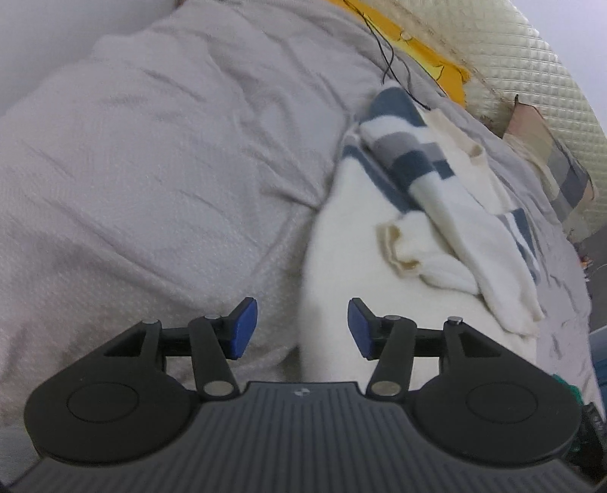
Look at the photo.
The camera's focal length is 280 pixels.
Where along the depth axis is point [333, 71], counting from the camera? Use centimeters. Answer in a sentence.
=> From where the picture was taken, point [333, 71] is about 46.0 centimetres away.
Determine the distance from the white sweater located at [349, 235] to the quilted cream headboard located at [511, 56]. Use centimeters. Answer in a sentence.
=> The white sweater located at [349, 235] and the quilted cream headboard located at [511, 56] are 112.9 centimetres apart.
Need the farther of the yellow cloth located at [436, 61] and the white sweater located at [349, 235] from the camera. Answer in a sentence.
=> From the camera's viewpoint, the farther of the yellow cloth located at [436, 61] and the white sweater located at [349, 235] is the yellow cloth.
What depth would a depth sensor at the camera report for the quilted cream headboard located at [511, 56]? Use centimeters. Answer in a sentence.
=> The distance between the camera and the quilted cream headboard located at [511, 56] comes out to 69.9 centimetres.
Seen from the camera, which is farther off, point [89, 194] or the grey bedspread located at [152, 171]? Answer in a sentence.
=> Comparing the grey bedspread located at [152, 171] and point [89, 194], the more distant object is the grey bedspread located at [152, 171].
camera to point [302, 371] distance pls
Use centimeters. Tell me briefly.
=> The camera sees point [302, 371] at a depth of 19.8 centimetres.
